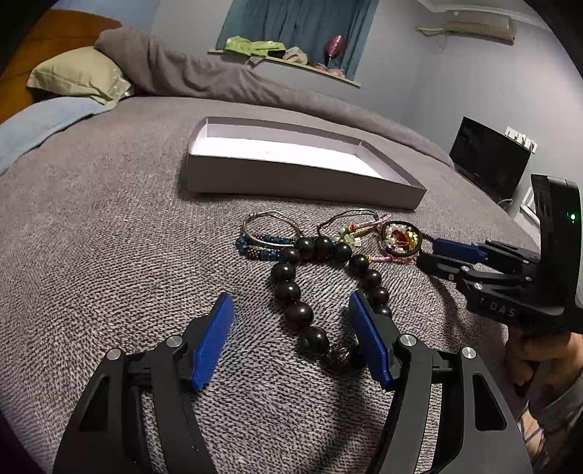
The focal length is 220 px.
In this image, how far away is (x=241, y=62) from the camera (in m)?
1.581

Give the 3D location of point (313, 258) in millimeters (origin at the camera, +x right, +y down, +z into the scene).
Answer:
(15, 12, 152)

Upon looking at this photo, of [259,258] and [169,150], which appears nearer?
[259,258]

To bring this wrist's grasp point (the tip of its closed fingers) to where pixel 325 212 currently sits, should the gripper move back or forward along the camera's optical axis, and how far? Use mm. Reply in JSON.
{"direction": "forward", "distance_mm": 80}

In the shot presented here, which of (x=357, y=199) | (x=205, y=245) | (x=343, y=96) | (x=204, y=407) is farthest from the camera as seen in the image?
(x=343, y=96)

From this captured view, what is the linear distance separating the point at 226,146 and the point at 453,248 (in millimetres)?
307

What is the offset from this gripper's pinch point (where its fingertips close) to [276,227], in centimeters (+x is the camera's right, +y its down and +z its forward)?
(-1.1, -4.5, 4.3)

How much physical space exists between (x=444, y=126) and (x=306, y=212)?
2.307 metres

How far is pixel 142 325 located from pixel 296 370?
76mm

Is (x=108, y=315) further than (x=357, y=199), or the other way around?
(x=357, y=199)

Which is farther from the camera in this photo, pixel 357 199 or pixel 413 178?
pixel 413 178

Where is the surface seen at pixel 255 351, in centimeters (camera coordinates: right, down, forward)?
(-1.7, 5.1, 9.4)

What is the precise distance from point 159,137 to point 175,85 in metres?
0.581

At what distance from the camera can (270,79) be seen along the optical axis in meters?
0.753

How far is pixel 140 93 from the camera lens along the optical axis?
0.597 m

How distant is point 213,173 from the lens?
17.3 cm

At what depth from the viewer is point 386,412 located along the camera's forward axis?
0.261ft

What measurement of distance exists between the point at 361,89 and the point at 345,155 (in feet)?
7.530

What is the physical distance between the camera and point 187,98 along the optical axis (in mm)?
630

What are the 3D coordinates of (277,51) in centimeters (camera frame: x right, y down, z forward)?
(-14.0, -184.6, 161.2)

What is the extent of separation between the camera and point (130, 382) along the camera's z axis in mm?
54

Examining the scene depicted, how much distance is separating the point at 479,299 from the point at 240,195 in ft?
0.677

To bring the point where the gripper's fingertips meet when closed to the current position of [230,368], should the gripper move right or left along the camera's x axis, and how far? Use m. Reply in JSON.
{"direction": "left", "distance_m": 0.027}

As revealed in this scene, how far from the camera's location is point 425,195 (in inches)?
13.53

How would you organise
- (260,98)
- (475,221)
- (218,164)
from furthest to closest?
(260,98)
(475,221)
(218,164)

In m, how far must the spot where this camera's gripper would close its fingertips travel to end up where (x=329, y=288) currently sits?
0.024

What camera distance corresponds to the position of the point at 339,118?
795 millimetres
